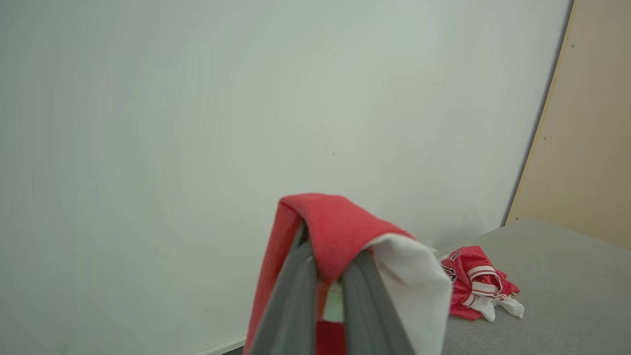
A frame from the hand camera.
Pixel (157, 278) and pixel (396, 169): which of them is farther from the lens? pixel (396, 169)
Range to the sofa at (562, 301), in centimetres? 52.4 cm
Estimate the distance from the camera to pixel (60, 153). (Unit: centimetres) 41.7 cm
what is distance between the jersey at (476, 288) and the sofa at (562, 301)
(Unit: centimetres) 25.0 cm
Let me know the depth of the jersey at (476, 288). (Unit: centimetres) 48.3 cm
Camera distance of pixel (255, 117), in centimetres? 57.9 cm
